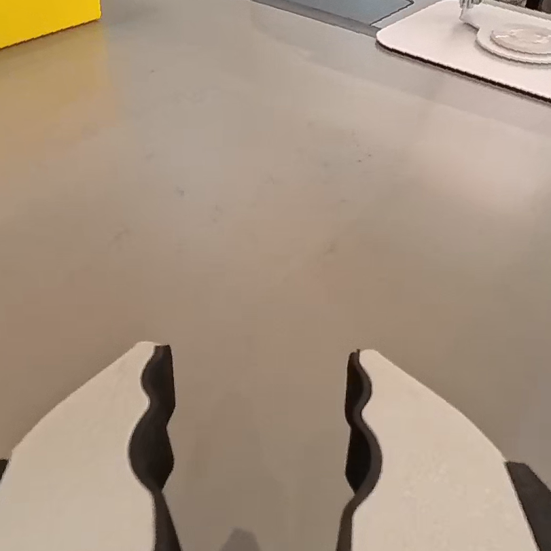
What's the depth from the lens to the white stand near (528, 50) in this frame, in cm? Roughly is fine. Estimated at 52 cm.
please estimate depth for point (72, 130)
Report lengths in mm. It's about 398 mm away.
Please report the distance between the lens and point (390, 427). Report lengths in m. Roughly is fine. Approximately 0.10 m.
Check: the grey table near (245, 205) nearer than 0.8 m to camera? yes
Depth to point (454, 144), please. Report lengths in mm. Point (454, 144) sits about 410 mm away.
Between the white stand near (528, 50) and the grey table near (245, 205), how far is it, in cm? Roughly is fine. Just about 33 cm.
